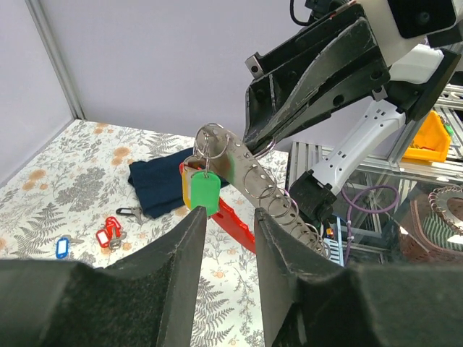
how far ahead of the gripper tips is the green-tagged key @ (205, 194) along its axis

4.0 cm

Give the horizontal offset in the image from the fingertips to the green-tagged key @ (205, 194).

Left 1.7 cm

